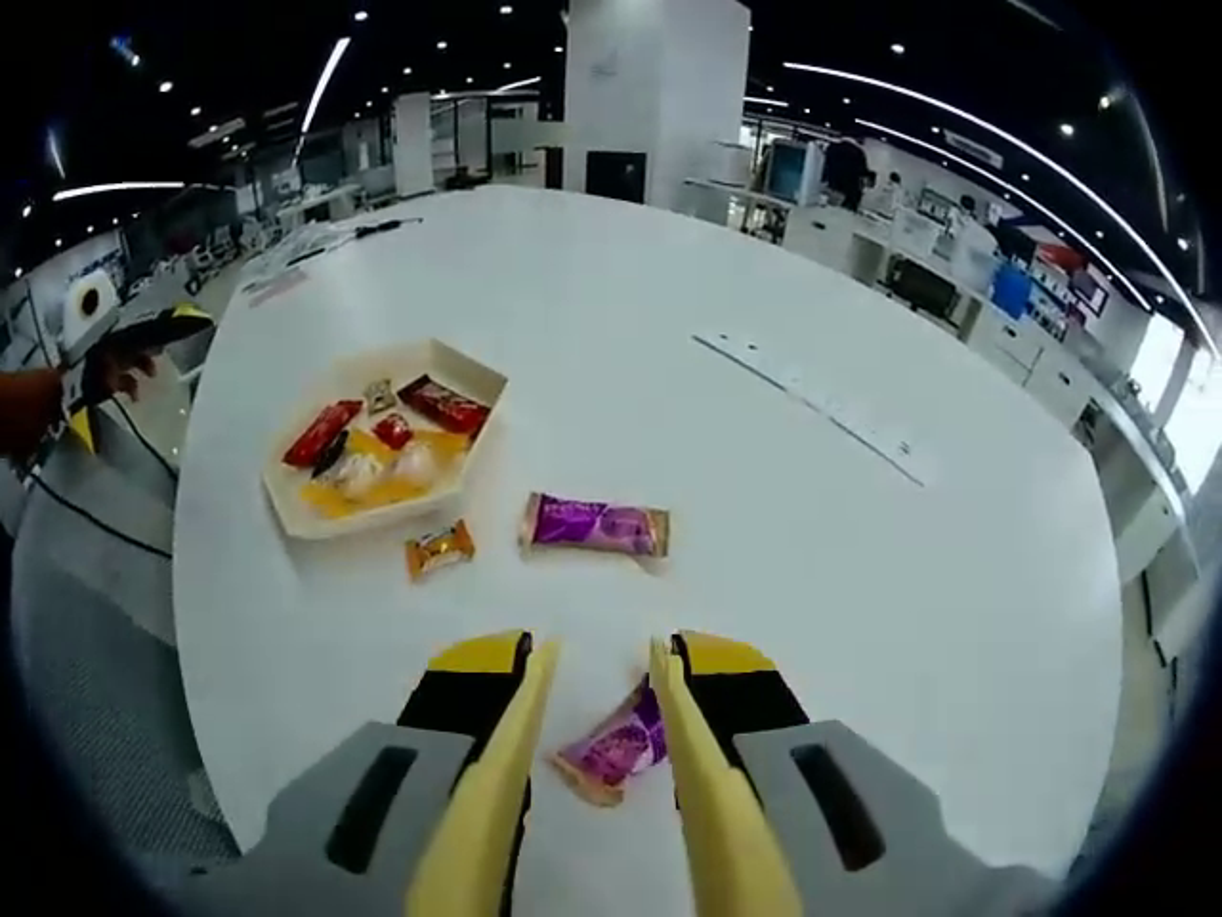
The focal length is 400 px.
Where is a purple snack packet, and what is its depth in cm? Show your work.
Pixel: (600, 526)
Edges: (523, 518), (667, 532)
Size in the image = √((667 − 523)² + (532 − 518)²) = 145 px
Physical size ≈ 8.7 cm
Depth = focal length × physical size / size in the image = 400 × 8.7 / 145 = 24.0 cm
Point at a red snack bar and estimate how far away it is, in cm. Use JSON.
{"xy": [337, 415], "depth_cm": 28.8}
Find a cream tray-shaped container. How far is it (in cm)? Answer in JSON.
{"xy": [401, 363], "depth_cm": 34.1}
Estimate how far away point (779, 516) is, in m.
0.261
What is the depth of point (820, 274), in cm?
70.8
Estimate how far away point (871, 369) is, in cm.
42.6
